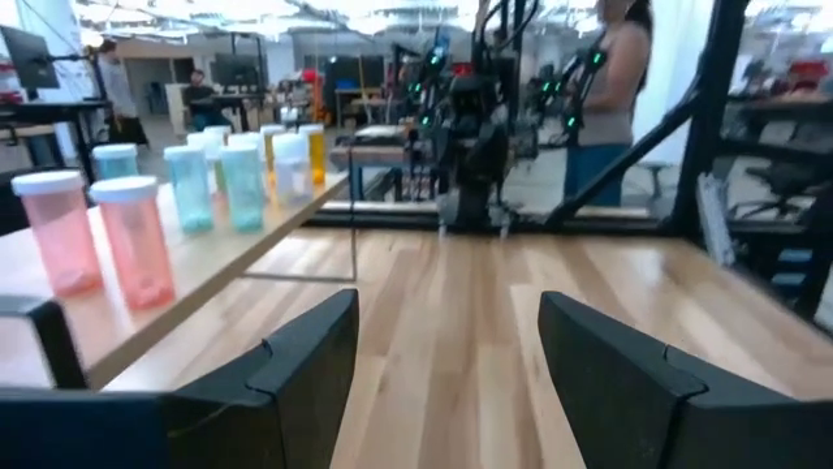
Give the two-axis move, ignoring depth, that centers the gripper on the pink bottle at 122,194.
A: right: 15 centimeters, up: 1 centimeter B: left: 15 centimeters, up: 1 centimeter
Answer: B
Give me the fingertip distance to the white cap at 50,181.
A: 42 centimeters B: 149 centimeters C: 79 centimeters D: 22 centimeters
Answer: D
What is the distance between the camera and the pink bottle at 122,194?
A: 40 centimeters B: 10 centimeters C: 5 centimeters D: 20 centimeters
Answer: D
